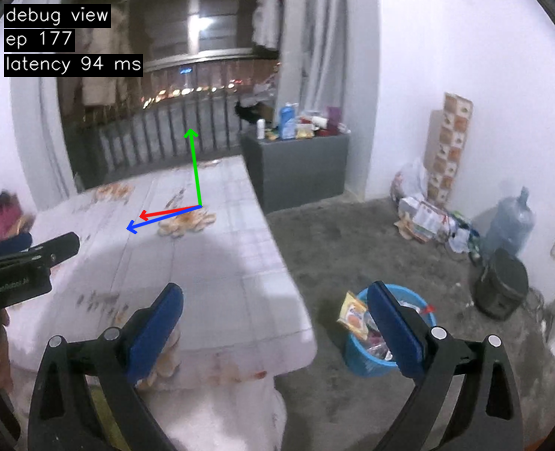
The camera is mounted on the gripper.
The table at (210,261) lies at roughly 28.7 centimeters from the camera.
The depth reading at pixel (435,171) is 118.0 centimeters.
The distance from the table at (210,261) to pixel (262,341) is 13.3 centimeters.
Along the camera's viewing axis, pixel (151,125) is 197.5 centimeters out.
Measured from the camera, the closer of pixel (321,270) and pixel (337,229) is pixel (321,270).
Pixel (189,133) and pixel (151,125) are 44.4 centimeters apart.
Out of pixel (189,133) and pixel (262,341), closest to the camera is pixel (262,341).
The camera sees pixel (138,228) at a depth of 34.6 centimeters.
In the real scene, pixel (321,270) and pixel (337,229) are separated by 30.4 centimeters, point to point.
